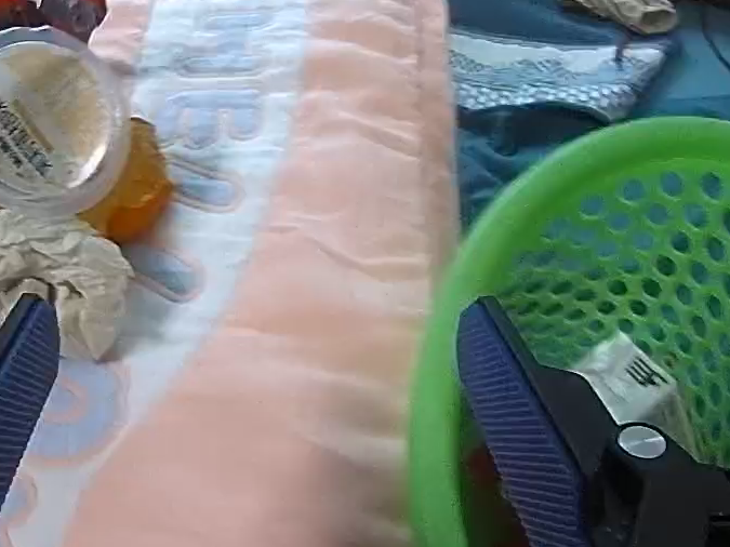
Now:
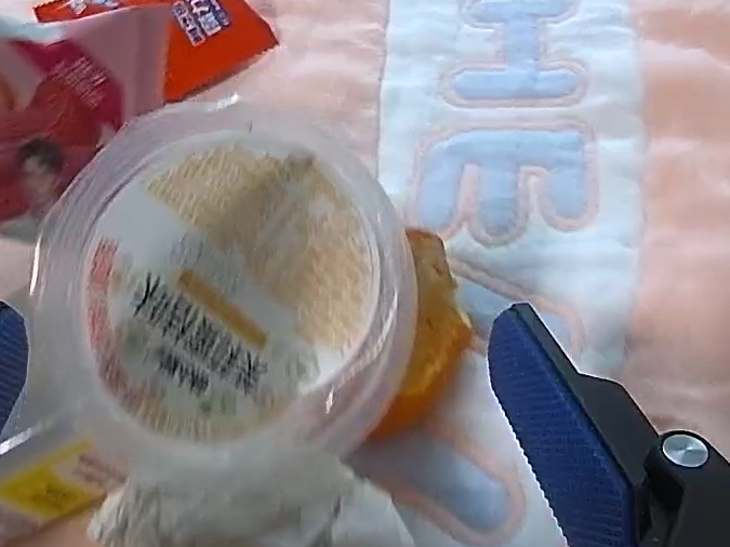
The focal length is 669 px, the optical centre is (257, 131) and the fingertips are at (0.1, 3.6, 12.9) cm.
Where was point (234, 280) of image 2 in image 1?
[38, 111]
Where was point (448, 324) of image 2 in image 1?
[158, 178]
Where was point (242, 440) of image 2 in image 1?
[37, 193]
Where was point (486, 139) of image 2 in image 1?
[198, 94]
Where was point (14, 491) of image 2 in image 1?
out of view
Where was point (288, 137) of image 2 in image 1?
[69, 47]
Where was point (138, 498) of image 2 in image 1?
out of view
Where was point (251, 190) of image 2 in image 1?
[49, 67]
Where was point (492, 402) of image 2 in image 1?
[188, 226]
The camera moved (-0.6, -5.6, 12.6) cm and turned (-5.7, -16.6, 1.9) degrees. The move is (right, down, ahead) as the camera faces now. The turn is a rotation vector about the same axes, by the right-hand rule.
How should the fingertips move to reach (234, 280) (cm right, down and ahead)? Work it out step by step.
In image 1: (38, 111)
Lens distortion: small
With the camera's turn undone = (38, 111) rotated by (5.7, 16.6, -1.9) degrees = (237, 50)
Disparity in y = 50 - 280 = -230 px
Pixels from centre = 50 - 131 = -81 px
Depth = (focal length * move down - pixels from centre * move ahead) / disparity = (669 * (-5.6) - (-81) * 12.6) / (-230) = (-3746.4 - (-1020.6)) / (-230) = -2725.8 / (-230) = 11.9 cm
Right of the camera = (x - centre x) * depth / focal length = (234 - 257) * 11.9 / 669 = -0.4 cm
Down from the camera = (y - centre y) * depth / focal length = (280 - 131) * 11.9 / 669 = 2.7 cm
Offset = (right, down, depth) - fingertips = (-0.4, 2.7, 11.9) - (0.1, 3.6, 12.9) = (-0.5, -0.9, -1.0) cm
Would closing now pinch that exact spot? maybe
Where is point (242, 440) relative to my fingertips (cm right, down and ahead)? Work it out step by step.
In image 1: (37, 193)
Lens distortion: noticeable, but triangulation still works here
With the camera's turn undone = (37, 193) rotated by (5.7, 16.6, -1.9) degrees = (240, 128)
Disparity in y = 128 - 440 = -312 px
Pixels from centre = 128 - 131 = -3 px
Depth = (focal length * move down - pixels from centre * move ahead) / disparity = (669 * (-5.6) - (-3) * 12.6) / (-312) = (-3746.4 - (-37.8)) / (-312) = -3708.6 / (-312) = 11.9 cm
Right of the camera: about -0.3 cm
Down from the camera: about 6.0 cm
Offset = (right, down, depth) - fingertips = (-0.3, 6.0, 11.9) - (0.1, 3.6, 12.9) = (-0.4, 2.4, -1.0) cm
Would closing now pinch that exact spot? no
